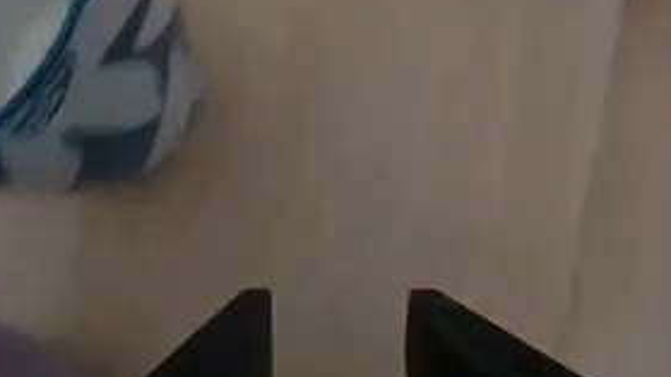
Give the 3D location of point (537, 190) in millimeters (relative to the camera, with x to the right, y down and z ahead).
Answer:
(57, 1, 227)

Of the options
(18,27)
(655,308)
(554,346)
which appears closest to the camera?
(18,27)

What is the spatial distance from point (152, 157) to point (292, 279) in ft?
0.181

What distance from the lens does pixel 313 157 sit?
23.7 cm

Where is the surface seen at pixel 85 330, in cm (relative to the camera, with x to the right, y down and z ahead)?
(-7.9, 4.4, 23.8)

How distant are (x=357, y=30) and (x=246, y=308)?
158mm

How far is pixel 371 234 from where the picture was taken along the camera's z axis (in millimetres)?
231

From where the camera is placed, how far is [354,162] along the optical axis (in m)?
0.235

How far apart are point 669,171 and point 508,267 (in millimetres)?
175

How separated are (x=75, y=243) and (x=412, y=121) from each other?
112mm

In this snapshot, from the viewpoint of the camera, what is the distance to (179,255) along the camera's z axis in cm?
23.8

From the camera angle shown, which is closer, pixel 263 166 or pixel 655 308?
pixel 263 166

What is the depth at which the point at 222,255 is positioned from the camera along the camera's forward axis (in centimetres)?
23.6

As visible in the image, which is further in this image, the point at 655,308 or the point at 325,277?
the point at 655,308

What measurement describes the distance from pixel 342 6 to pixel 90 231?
0.106 metres

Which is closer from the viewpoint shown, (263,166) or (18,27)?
(18,27)

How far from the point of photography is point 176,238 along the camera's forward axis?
23.9cm

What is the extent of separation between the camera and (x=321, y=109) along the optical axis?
0.239 meters

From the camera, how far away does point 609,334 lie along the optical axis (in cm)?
35.7

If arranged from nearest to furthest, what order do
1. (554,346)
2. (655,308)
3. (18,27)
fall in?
(18,27)
(554,346)
(655,308)

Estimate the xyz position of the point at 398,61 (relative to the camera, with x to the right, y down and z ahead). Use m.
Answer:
(0.018, -0.038, 0.238)

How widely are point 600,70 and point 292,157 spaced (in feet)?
0.305

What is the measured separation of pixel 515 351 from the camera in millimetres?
86
